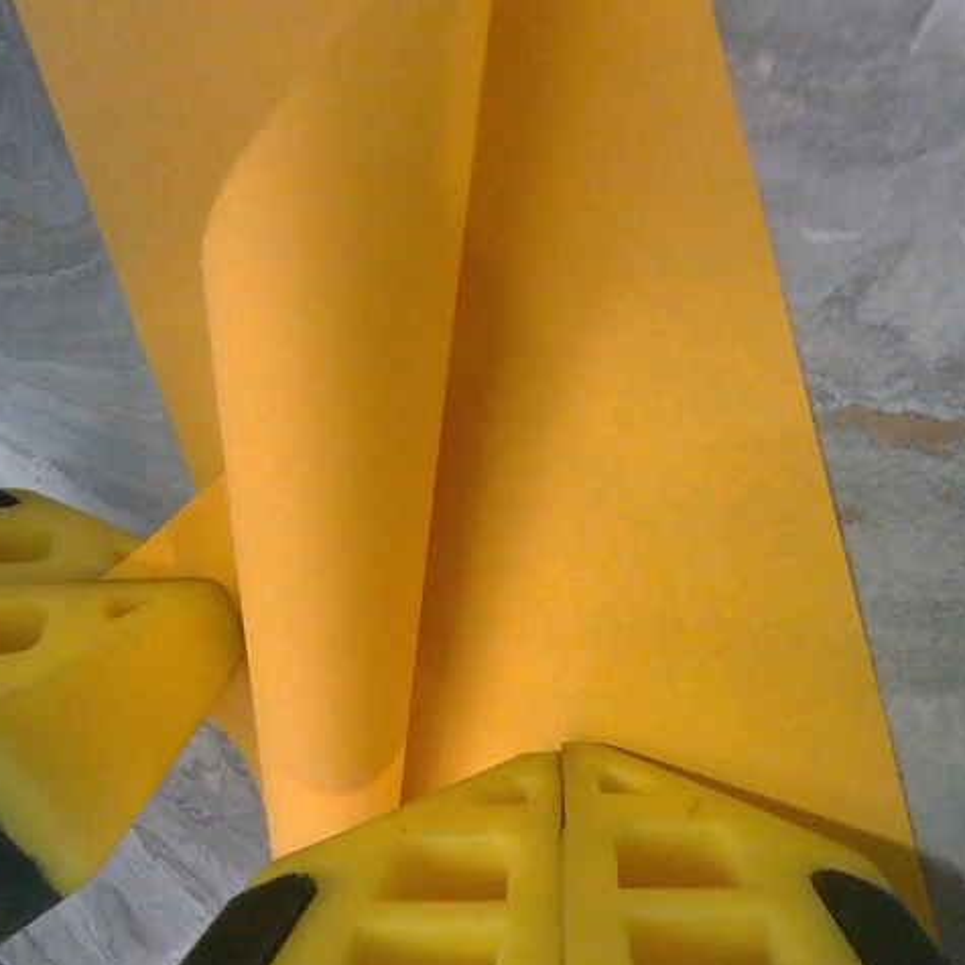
Prompt: For the next grasp on the bright orange-yellow paper sheet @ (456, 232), shift left or shift right? Tell me briefly.
Response: The bright orange-yellow paper sheet? left.

Prompt: I'd like the distance from the camera to the bright orange-yellow paper sheet. In m, please. Tell me briefly.
Response: 0.074 m from the camera.

Prompt: in my own camera frame should I move up or down so I'm pointing straight at the bright orange-yellow paper sheet
Tell me briefly.
Response: Up, toward the bright orange-yellow paper sheet.

